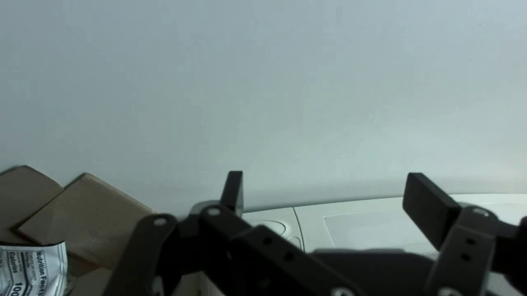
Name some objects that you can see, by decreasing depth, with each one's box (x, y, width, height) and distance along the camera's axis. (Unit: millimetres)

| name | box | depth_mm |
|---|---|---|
| white plastic appliance | [201, 194, 326, 102] | 395 |
| brown cardboard box | [18, 173, 134, 97] | 320 |
| silver snack packet | [0, 242, 68, 54] | 288 |

